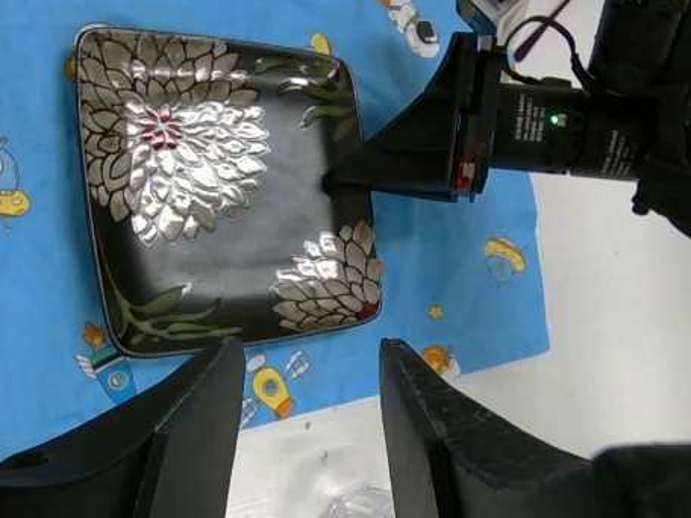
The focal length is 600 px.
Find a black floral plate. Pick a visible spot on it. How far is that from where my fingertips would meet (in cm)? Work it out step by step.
Where the fingertips would meet: pixel (308, 348), depth ≈ 14.9 cm
Black floral plate: pixel (211, 138), depth ≈ 38.4 cm
Ahead = object depth - fingertip depth = 38.4 - 14.9 = 23.5 cm
Right of the fingertips ≈ -7.2 cm
Down from the fingertips ≈ -11.1 cm
Straight-line distance = √(ahead² + right² + down²) = √(23.5² + (-7.2)² + (-11.1)²) = 27.0 cm
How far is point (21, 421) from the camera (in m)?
0.32
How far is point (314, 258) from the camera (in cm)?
41.4
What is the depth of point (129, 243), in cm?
34.8
